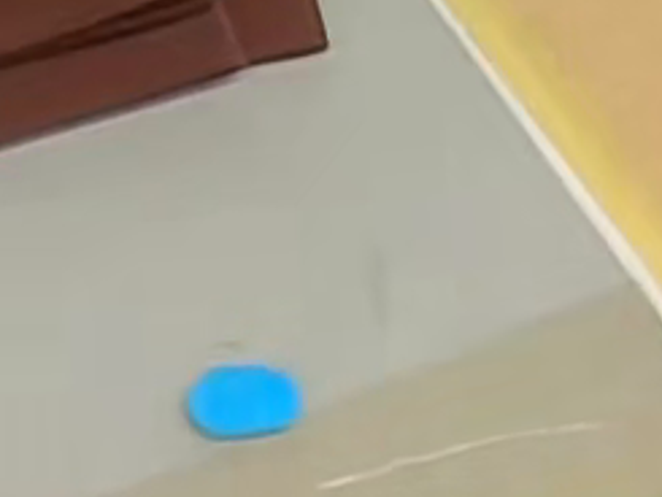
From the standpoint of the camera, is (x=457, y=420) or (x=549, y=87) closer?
(x=457, y=420)

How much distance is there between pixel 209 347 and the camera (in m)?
0.35

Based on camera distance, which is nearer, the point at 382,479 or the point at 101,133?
the point at 382,479

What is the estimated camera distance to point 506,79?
0.40 metres

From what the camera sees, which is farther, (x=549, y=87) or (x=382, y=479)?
(x=549, y=87)

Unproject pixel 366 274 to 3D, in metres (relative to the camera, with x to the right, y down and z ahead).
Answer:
(0.008, 0.006, 0.360)

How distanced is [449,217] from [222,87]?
0.213 feet

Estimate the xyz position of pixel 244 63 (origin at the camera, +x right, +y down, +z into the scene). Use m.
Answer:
(-0.021, -0.046, 0.389)

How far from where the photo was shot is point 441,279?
14.18 inches

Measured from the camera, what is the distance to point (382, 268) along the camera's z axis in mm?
361

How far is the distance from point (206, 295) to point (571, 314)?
83 mm

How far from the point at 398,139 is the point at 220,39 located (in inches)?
2.01

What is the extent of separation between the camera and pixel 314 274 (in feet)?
1.18

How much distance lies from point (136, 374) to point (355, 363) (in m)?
0.05

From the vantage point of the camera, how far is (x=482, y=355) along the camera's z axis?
0.35 metres

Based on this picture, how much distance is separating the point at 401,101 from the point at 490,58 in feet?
0.09

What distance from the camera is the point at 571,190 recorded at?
0.38 m

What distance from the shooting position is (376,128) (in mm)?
384

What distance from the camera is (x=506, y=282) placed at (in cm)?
36.1

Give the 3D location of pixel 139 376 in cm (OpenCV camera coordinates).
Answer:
(-4.1, 2.8, 34.2)

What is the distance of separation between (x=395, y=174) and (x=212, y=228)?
0.05m
